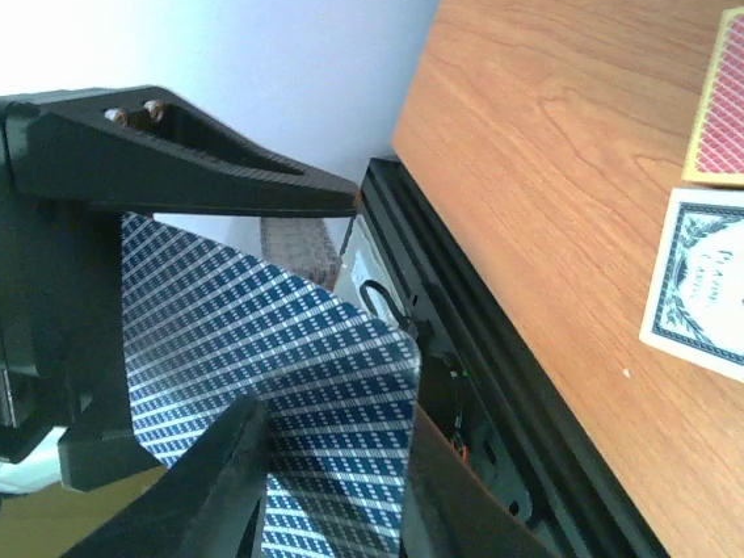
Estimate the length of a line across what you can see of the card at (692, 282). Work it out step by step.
True span: about 6.5 cm
Endpoints: (692, 189), (692, 361)
Span in the image = 361 - 189 = 172 px
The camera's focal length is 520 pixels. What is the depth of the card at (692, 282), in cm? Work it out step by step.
Depth = focal length * true span / span in the image = 520 * 6.5 / 172 = 19.7 cm
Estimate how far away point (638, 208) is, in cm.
24.1
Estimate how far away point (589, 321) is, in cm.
26.2
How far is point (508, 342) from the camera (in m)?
0.335
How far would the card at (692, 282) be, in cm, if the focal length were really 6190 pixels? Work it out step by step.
Depth = focal length * true span / span in the image = 6190 * 6.5 / 172 = 233.9 cm
